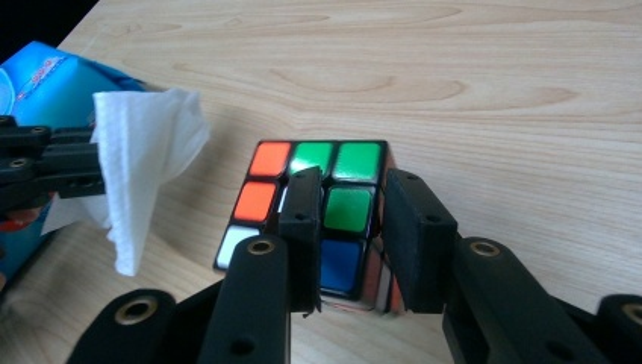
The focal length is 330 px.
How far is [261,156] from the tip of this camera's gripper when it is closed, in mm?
34

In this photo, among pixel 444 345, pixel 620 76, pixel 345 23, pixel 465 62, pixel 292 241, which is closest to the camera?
pixel 292 241

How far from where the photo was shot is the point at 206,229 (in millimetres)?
199

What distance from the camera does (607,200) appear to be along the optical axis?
132 millimetres

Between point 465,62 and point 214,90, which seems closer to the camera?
point 465,62

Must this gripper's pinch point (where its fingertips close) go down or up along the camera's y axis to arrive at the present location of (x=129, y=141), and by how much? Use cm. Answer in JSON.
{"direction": "up", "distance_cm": 2.4}

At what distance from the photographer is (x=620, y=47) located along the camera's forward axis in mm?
161

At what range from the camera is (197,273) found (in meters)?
0.187

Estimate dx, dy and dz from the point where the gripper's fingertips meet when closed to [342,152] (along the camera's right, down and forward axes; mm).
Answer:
(-2, -15, -12)

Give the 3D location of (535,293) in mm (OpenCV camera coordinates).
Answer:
(38, 20, 57)

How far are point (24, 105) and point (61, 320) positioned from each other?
144 mm

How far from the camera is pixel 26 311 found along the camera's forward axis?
222 millimetres

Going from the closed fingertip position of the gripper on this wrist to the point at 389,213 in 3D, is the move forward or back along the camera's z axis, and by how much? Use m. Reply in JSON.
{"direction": "back", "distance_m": 0.023}

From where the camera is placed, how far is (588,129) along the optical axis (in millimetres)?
148

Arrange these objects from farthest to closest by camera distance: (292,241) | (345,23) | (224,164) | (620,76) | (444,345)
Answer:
(345,23) > (224,164) > (620,76) > (444,345) > (292,241)

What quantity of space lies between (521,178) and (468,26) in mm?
108

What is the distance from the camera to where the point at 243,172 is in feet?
0.693

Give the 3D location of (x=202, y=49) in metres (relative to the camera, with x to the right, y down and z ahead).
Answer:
(-0.110, -0.123, 0.304)

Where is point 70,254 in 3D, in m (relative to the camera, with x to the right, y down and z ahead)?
(-0.179, 0.052, 0.234)

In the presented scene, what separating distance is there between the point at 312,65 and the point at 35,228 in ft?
0.763

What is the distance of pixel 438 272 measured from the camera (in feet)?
0.242

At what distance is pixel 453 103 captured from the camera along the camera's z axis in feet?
0.589

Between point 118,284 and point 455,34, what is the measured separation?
0.855ft

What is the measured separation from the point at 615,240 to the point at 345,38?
19.3cm

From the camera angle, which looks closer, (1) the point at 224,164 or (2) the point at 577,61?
(2) the point at 577,61

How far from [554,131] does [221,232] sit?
7.13 inches
